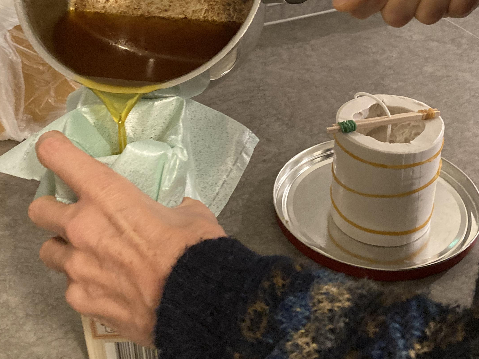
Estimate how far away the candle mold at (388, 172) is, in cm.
56.3
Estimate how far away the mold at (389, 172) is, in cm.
56.3
